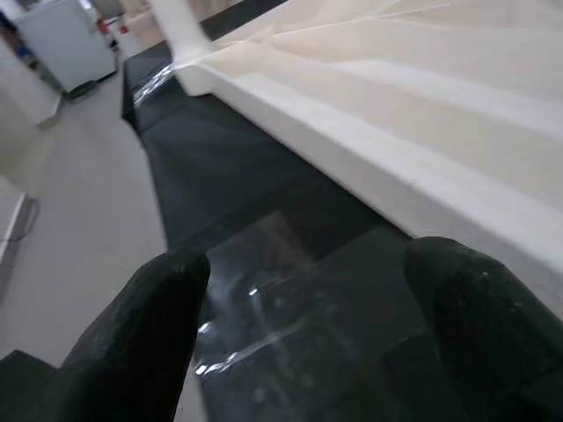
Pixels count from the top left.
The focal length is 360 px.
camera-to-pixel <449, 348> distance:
7.9cm
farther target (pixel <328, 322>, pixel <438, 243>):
Pixel <328, 322>
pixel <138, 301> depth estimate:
6.9cm
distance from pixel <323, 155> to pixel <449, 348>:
15.9cm
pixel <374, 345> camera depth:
14.5cm
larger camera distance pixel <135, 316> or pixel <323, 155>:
Pixel <323, 155>
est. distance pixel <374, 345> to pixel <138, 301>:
10.6cm
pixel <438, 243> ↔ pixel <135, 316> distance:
7.3cm
